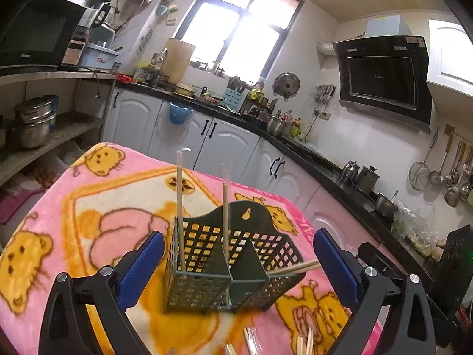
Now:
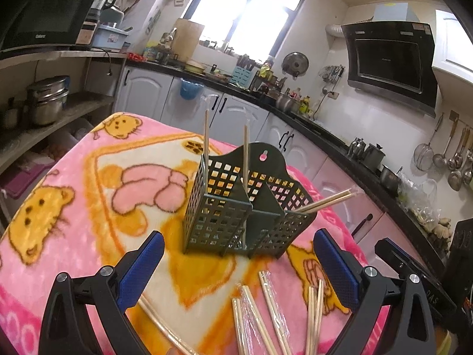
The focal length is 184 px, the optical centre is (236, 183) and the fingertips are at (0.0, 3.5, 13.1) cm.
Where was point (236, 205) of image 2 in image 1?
[213, 278]
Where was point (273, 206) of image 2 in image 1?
[257, 269]
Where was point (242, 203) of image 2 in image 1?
[220, 276]
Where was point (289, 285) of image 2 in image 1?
[277, 338]
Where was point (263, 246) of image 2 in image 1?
[248, 303]
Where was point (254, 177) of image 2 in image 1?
[237, 235]
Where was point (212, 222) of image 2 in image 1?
[191, 288]
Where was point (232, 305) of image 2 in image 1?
out of view
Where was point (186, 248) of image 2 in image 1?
[166, 309]
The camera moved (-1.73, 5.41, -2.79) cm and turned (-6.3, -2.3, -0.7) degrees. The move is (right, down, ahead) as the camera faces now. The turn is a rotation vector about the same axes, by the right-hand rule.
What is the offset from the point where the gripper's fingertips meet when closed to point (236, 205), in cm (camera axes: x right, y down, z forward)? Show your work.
In image 1: (213, 278)
Lens distortion: too large to triangulate
Depth ≈ 21.0 cm
Right of the camera = (x − centre x) × depth / focal length = (236 − 236) × 21.0 / 184 = 0.0 cm
Down from the camera = (y − centre y) × depth / focal length = (205 − 183) × 21.0 / 184 = 2.5 cm
Offset = (right, down, depth) − fingertips = (0.0, 2.5, 21.0) − (0.0, 3.5, 13.1) = (0.0, -1.0, 7.9) cm
Between the fingers? no
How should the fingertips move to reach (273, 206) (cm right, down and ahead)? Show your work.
In image 1: (257, 269)
Lens distortion: too large to triangulate
Depth ≈ 25.4 cm
Right of the camera = (x − centre x) × depth / focal length = (273 − 236) × 25.4 / 184 = 5.1 cm
Down from the camera = (y − centre y) × depth / focal length = (206 − 183) × 25.4 / 184 = 3.2 cm
Offset = (right, down, depth) − fingertips = (5.1, 3.2, 25.4) − (0.0, 3.5, 13.1) = (5.1, -0.3, 12.3) cm
Between the fingers? no
